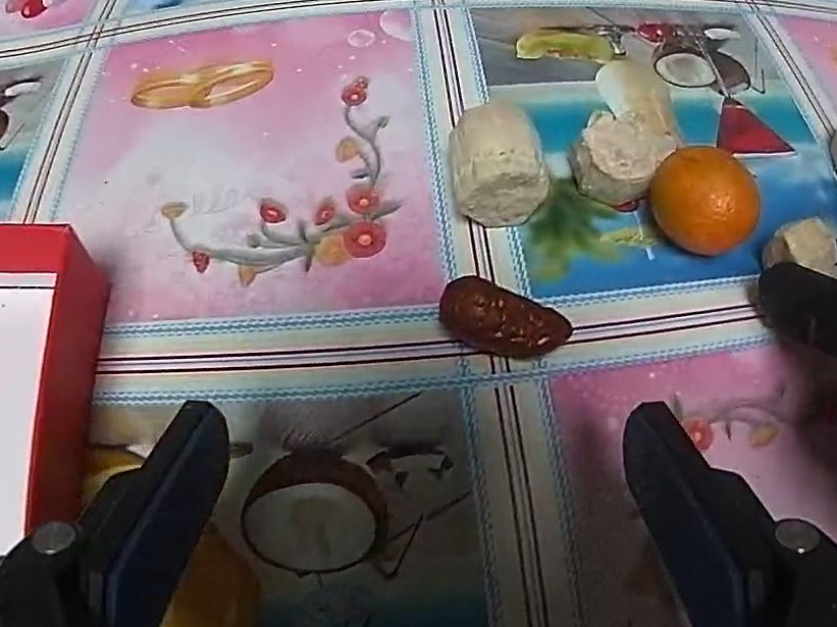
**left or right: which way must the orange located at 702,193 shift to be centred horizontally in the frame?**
left

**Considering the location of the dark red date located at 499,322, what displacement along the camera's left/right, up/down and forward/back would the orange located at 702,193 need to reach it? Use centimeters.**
5.5 centimetres to the left, then 3.1 centimetres down, then 0.7 centimetres back

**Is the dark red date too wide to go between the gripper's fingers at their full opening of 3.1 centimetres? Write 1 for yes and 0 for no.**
0

